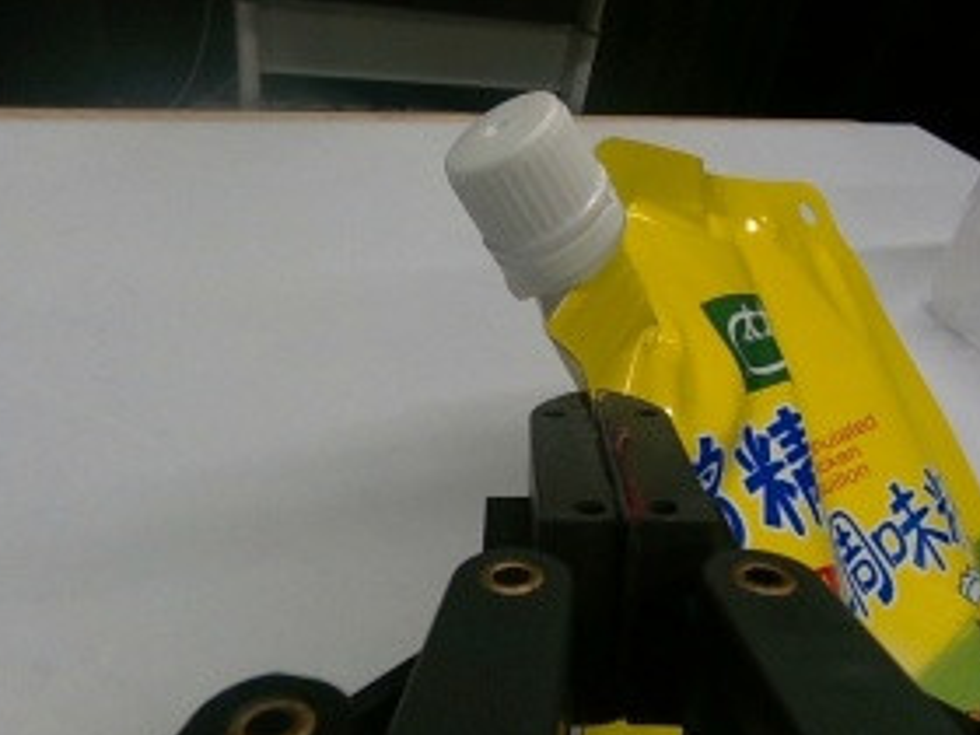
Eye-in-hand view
> Give me the longest visible dimension of the cap.
A. 0.051 m
B. 0.033 m
C. 0.125 m
D. 0.080 m
B.
> What does the cap measure across?
A. 0.132 m
B. 0.041 m
C. 0.074 m
D. 0.023 m
D.
> what is distance of the cap to the camera
A. 0.293 m
B. 0.076 m
C. 0.187 m
D. 0.119 m
D.
